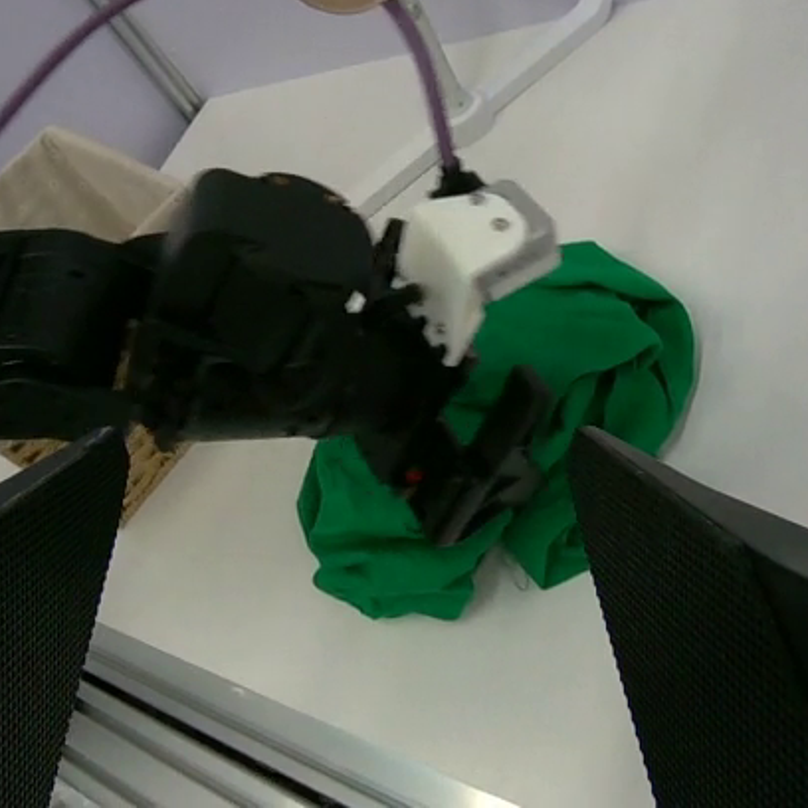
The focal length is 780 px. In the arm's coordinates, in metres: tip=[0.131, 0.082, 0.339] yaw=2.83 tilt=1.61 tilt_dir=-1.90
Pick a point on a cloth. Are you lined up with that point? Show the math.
Cloth: pixel (601, 331)
Spot straight below the gripper: (697, 794)
Gap right in the picture ≈ 0.025 m (as if seen from straight overhead; perspective puts the point's pixel left of the landing spot)
Gap up in the picture ≈ 0.221 m
Picture right, in the arm's axes = (cos(yaw), sin(yaw)) = (cos(2.83), sin(2.83)) = (-0.952, 0.307)
Picture up, in the arm's axes = (-sin(yaw), cos(yaw)) = (-0.307, -0.952)
Move = gap right * picture right + gap up * picture up = 0.025 * (-0.952, 0.307) + 0.221 * (-0.307, -0.952) = (-0.092, -0.203) m
Goal = tip + move = (0.131, 0.082) + (-0.092, -0.203) = (0.039, -0.121) m
Length of the move = sqrt((-0.092)^2 + (-0.203)^2) = 0.223 m
Lined up (within 0.02 m)? 0.223 >= 0.02, so no
